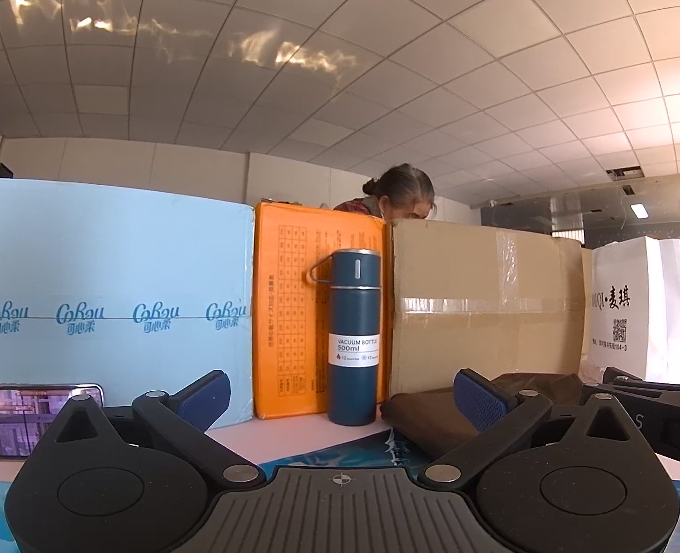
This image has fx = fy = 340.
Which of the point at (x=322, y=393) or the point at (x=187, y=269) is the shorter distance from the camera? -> The nearer one is the point at (x=187, y=269).
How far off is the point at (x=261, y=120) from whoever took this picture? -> It's roughly 331 centimeters from the lens.
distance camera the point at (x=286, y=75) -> Approximately 251 centimeters.
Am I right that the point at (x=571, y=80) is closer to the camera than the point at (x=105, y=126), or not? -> yes
